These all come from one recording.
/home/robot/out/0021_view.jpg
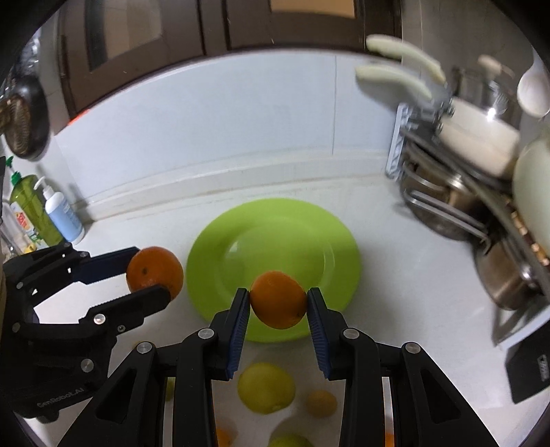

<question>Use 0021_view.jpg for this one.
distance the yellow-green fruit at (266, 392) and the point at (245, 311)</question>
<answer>Approximately 9.1 cm.</answer>
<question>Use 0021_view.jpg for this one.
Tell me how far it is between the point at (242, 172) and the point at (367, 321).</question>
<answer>Approximately 32.5 cm.</answer>
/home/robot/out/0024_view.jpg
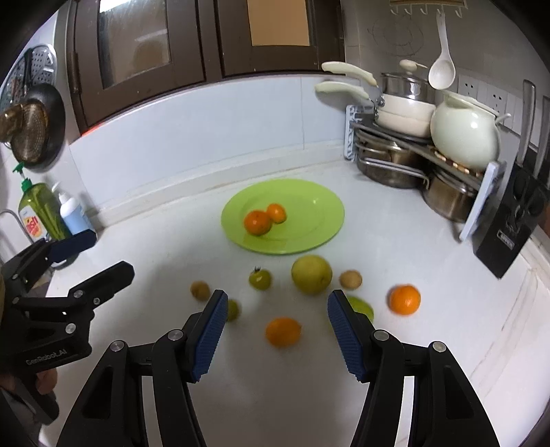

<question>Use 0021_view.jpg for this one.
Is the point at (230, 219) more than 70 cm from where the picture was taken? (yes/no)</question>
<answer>No.</answer>
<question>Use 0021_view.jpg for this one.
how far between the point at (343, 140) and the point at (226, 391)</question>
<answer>Approximately 43.8 cm.</answer>
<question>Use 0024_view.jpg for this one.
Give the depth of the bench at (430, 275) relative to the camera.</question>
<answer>Approximately 26.3 cm.</answer>
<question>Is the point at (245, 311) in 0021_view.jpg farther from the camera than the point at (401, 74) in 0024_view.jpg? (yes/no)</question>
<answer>No.</answer>
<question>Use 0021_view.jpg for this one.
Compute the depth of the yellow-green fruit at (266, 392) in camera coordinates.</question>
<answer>Approximately 13.6 cm.</answer>
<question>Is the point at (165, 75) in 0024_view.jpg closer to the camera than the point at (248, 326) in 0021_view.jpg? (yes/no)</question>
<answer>No.</answer>
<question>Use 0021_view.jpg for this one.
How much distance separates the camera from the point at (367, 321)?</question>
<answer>Approximately 21.2 cm.</answer>
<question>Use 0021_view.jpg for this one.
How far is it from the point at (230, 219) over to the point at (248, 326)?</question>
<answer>Approximately 17.2 cm.</answer>
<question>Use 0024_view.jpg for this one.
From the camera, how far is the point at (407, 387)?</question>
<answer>Approximately 15.4 cm.</answer>
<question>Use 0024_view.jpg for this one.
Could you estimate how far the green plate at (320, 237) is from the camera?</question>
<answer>Approximately 32.4 cm.</answer>
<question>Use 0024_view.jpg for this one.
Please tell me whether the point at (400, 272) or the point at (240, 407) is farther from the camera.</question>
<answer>The point at (400, 272).</answer>
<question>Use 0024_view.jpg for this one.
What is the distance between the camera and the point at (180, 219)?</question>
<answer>Approximately 41.9 cm.</answer>
